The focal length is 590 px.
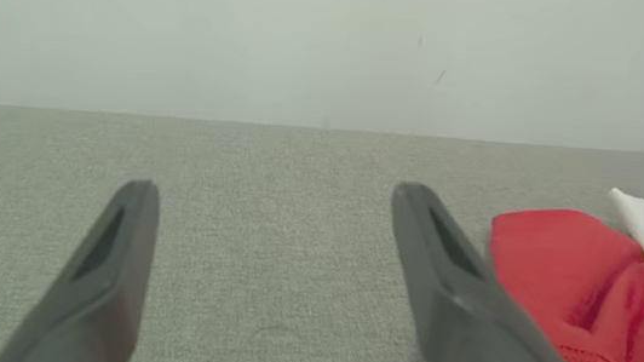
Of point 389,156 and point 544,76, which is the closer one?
point 389,156

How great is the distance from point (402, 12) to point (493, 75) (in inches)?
5.22

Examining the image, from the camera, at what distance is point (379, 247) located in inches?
13.05

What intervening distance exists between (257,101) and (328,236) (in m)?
0.358

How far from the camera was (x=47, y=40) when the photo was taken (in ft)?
1.950

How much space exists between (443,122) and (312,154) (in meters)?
0.316

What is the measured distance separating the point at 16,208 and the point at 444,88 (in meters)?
0.499

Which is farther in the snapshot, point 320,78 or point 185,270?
point 320,78

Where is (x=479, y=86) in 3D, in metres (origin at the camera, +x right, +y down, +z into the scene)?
(0.178, -0.108, 0.694)

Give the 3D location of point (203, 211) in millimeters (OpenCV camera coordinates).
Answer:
(-69, 17, 339)

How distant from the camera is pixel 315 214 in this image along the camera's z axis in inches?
13.83

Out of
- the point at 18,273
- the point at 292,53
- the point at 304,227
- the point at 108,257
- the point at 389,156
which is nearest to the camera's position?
the point at 108,257

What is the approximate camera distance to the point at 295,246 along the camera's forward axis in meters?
0.322

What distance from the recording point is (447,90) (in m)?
0.691

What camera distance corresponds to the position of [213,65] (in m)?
0.636

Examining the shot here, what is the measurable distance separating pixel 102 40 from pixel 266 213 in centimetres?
36.8

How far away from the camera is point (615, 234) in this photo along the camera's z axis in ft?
1.101

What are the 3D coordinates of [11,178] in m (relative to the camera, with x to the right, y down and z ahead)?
(-0.194, -0.002, 0.348)

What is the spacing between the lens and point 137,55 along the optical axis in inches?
24.30

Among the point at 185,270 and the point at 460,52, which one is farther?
the point at 460,52

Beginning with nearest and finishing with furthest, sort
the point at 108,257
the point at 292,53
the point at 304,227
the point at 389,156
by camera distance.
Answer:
the point at 108,257, the point at 304,227, the point at 389,156, the point at 292,53

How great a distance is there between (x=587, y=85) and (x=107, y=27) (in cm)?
54.6

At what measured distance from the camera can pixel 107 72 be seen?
2.031 ft
